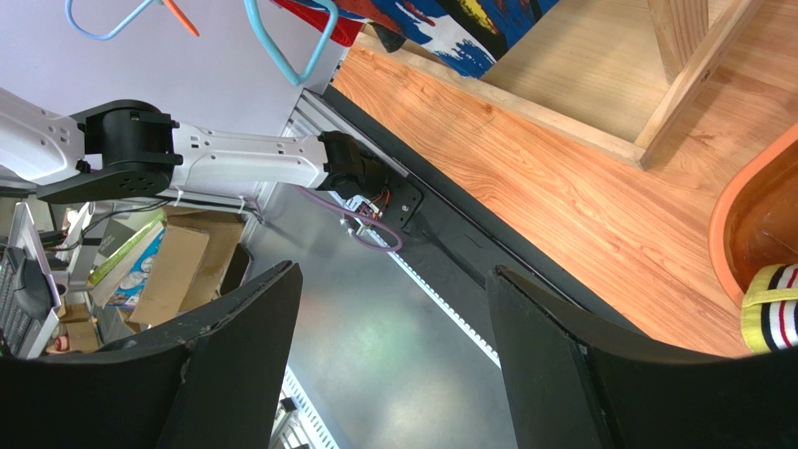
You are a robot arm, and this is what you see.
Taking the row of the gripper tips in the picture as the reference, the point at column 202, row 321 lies below it.
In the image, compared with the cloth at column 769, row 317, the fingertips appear higher.
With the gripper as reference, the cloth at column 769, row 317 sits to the right.
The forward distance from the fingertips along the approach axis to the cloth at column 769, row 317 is 27 mm.
